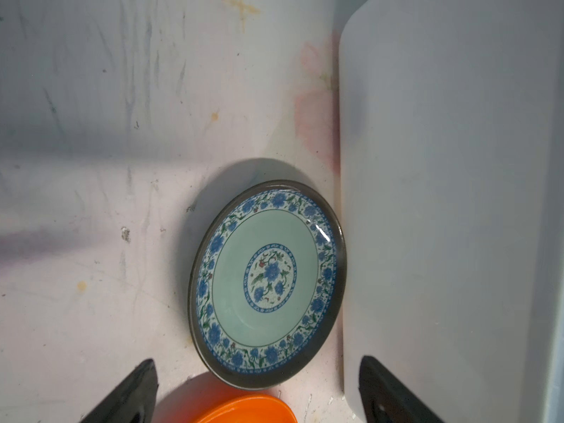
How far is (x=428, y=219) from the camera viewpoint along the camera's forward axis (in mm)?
170

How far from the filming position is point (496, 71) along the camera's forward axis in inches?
5.42

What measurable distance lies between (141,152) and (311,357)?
0.202 meters

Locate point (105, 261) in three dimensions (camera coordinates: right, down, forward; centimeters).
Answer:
(-10.0, 2.6, 12.2)

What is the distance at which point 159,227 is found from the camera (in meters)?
0.141

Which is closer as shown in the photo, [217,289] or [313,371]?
[217,289]

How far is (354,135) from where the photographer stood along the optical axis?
0.218m

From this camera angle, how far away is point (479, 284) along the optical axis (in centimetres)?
14.5

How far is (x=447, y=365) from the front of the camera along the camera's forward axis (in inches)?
6.37

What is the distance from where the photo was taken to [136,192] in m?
0.132

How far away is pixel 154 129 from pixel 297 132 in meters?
0.115

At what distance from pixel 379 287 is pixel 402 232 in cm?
5.1

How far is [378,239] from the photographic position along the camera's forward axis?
0.204 m

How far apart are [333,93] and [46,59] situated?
8.14 inches

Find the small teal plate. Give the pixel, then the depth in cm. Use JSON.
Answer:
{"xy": [268, 282], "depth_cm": 19.3}

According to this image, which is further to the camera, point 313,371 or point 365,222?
point 313,371

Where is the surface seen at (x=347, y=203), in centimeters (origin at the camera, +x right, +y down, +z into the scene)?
(5.9, -0.5, 23.0)

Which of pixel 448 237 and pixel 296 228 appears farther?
pixel 296 228
